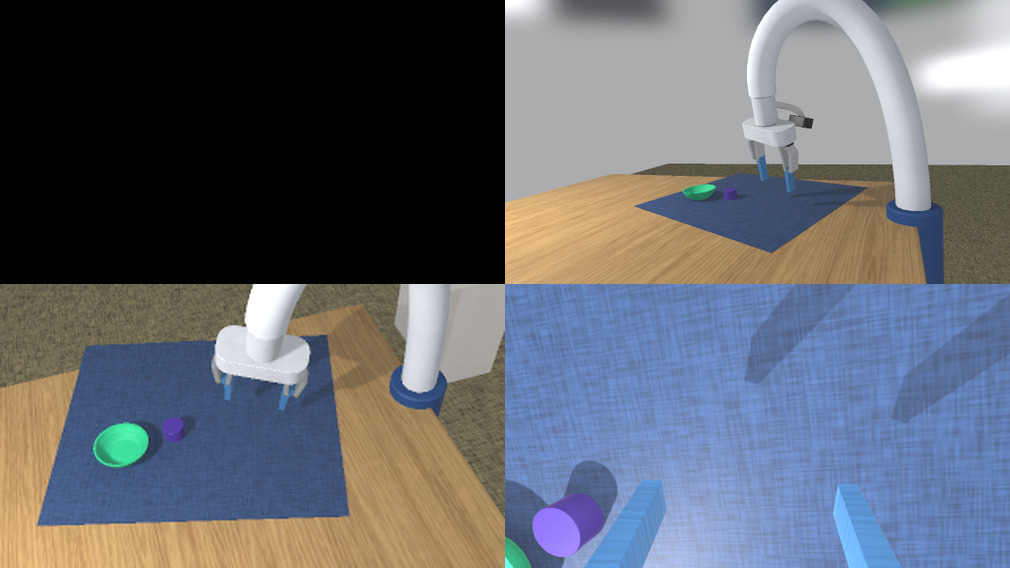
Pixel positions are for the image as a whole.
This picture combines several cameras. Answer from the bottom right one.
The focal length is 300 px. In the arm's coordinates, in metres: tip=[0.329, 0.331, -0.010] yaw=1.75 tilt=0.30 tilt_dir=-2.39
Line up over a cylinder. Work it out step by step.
Cylinder: pixel (567, 524)
Going straight down, the gripper lands at: (764, 466)
Gap right in the picture ≈ -0.117 m
Gap up in the picture ≈ -0.040 m
Picture right, in the arm's axes = (cos(yaw), sin(yaw)) = (cos(1.75), sin(1.75)) = (-0.178, 0.984)
Picture up, in the arm's axes = (-sin(yaw), cos(yaw)) = (-0.984, -0.178)
Move = gap right × picture right + gap up × picture up = -0.117 × (-0.178, 0.984) + (-0.040) × (-0.984, -0.178) = (0.060, -0.108) m
Goal = tip + move = (0.329, 0.331) + (0.060, -0.108) = (0.389, 0.223) m
Length of the move = √(0.060² + (-0.108)²) = 0.124 m
Lined up before moving (within 0.02 m)? 0.124 ≥ 0.02, so no
